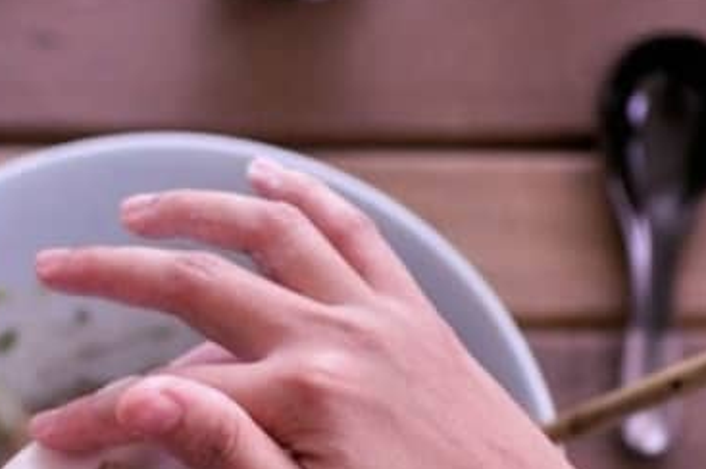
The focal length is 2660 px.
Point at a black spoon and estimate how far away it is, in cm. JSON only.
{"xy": [662, 189], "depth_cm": 80.2}
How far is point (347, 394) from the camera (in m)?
0.657
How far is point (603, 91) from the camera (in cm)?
81.3
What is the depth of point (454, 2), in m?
0.818
